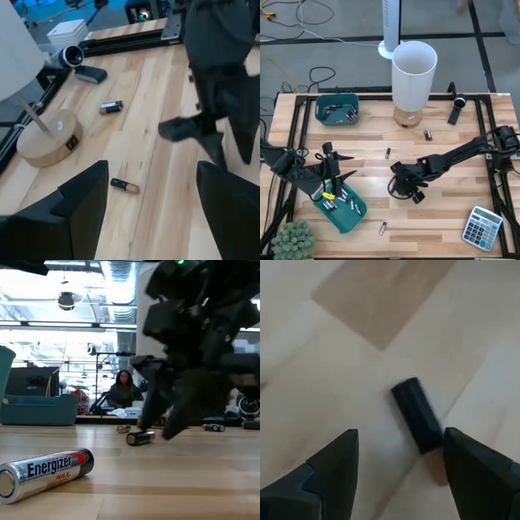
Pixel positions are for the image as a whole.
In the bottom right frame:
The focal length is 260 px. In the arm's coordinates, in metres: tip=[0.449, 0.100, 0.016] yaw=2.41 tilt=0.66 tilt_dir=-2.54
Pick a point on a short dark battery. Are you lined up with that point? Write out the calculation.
Short dark battery: pixel (418, 415)
Going straight down, the gripper lands at: (392, 444)
Offset right in the picture ≈ 0.010 m
Offset up in the picture ≈ 0.013 m
Picture right, in the arm's axes = (cos(yaw), sin(yaw)) = (cos(2.41), sin(2.41)) = (-0.744, 0.668)
Picture up, in the arm's axes = (-sin(yaw), cos(yaw)) = (-0.668, -0.744)
Move = offset right × picture right + offset up × picture up = 0.010 × (-0.744, 0.668) + 0.013 × (-0.668, -0.744) = (-0.016, -0.003) m
New position = tip + move = (0.449, 0.100) + (-0.016, -0.003) = (0.433, 0.097) m
Distance to move = √((-0.016)² + (-0.003)²) = 0.016 m
Lined up (within 0.02 m)? 0.016 < 0.02, so yes
